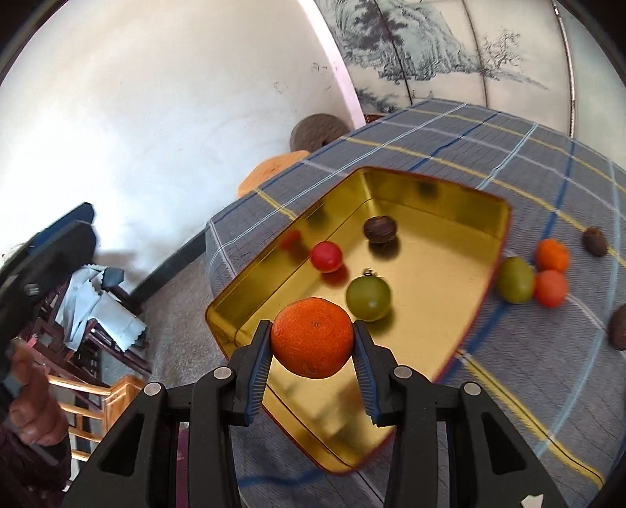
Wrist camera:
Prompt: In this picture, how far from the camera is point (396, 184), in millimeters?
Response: 244 mm

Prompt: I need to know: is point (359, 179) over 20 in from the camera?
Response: No

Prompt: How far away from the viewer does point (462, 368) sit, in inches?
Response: 5.3 in

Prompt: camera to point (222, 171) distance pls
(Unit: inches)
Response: 55.8 in

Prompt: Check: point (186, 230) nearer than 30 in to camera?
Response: No

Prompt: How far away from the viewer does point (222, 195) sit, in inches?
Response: 59.5 in

